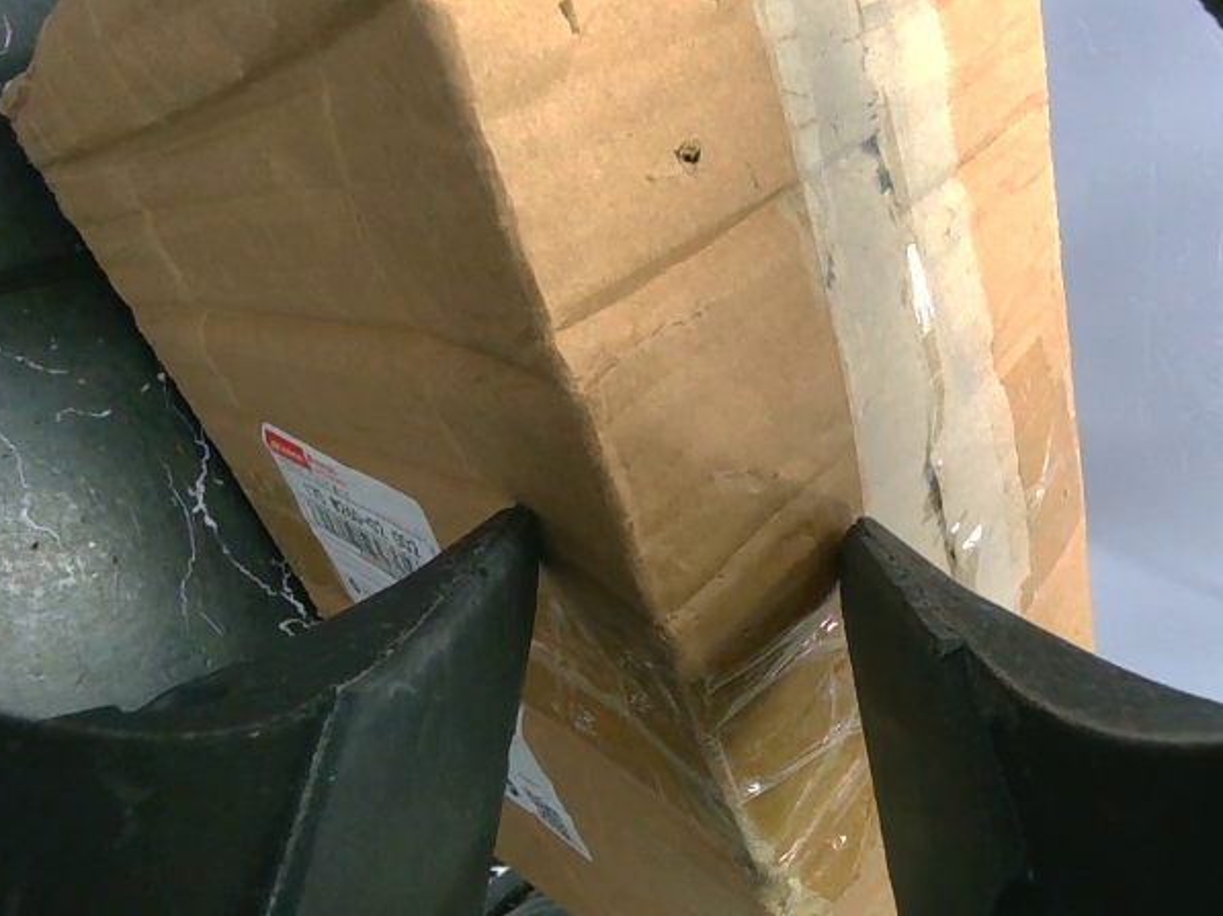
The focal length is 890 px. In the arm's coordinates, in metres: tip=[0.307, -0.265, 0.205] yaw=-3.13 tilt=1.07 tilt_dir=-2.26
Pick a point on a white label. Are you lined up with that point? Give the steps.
White label: pixel (367, 521)
Going straight down, the gripper lands at: (684, 538)
Error right in the picture ≈ -0.017 m
Error up in the picture ≈ -0.006 m
Picture right, in the arm's axes = (cos(yaw), sin(yaw)) = (cos(-3.13), sin(-3.13)) = (-1.000, -0.012)
Picture up, in the arm's axes = (-sin(yaw), cos(yaw)) = (0.012, -1.000)
Move = error right · picture right + error up · picture up = -0.017 · (-1.000, -0.012) + (-0.006) · (0.012, -1.000) = (0.017, 0.006) m
New position = tip + move = (0.307, -0.265) + (0.017, 0.006) = (0.324, -0.259) m
Length of the move = √(0.017² + 0.006²) = 0.018 m
Lined up (within 0.02 m)? 0.018 < 0.02, so yes
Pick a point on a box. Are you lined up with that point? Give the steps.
Box: pixel (560, 210)
Going straight down, the gripper lands at: (684, 538)
Error right in the picture ≈ -0.044 m
Error up in the picture ≈ 0.049 m
Picture right, in the arm's axes = (cos(yaw), sin(yaw)) = (cos(-3.13), sin(-3.13)) = (-1.000, -0.012)
Picture up, in the arm's axes = (-sin(yaw), cos(yaw)) = (0.012, -1.000)
Move = error right · picture right + error up · picture up = -0.044 · (-1.000, -0.012) + 0.049 · (0.012, -1.000) = (0.045, -0.048) m
New position = tip + move = (0.307, -0.265) + (0.045, -0.048) = (0.352, -0.313) m
Length of the move = √(0.045² + (-0.048)²) = 0.066 m
Lined up (within 0.02 m)? 0.066 ≥ 0.02, so no
